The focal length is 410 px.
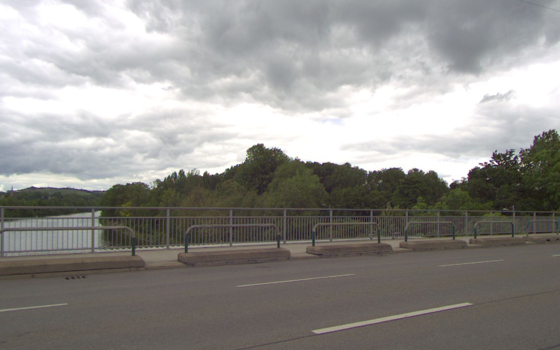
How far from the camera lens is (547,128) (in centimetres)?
6466

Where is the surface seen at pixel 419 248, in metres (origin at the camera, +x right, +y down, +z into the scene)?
(4.77, 2.44, 14.28)

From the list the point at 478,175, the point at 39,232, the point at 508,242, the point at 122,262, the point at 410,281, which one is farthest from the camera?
the point at 478,175

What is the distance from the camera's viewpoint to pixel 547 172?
60.5 m

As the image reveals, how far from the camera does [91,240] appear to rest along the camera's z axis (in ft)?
38.7

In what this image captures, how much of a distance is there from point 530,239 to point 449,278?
14.4 metres

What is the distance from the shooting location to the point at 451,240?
1637 cm

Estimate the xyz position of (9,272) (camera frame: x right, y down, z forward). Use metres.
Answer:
(-5.58, 1.93, 8.08)

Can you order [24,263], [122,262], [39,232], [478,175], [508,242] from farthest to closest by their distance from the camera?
[478,175] > [508,242] > [39,232] > [122,262] > [24,263]

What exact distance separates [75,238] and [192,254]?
3878mm

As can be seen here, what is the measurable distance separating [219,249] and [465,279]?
5876 mm

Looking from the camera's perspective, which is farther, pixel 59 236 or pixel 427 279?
pixel 59 236

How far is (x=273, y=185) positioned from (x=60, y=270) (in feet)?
231

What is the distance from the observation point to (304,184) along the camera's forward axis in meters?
65.5

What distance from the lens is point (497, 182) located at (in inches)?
2642

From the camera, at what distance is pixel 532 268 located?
957 centimetres

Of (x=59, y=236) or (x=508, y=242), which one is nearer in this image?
(x=59, y=236)

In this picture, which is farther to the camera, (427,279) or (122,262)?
(122,262)

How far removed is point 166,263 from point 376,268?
4970 mm

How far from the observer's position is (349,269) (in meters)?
9.21

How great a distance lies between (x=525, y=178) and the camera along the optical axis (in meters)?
62.7

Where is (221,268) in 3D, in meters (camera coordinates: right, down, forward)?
(-1.32, 2.03, 9.11)

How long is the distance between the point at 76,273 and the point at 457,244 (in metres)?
13.5
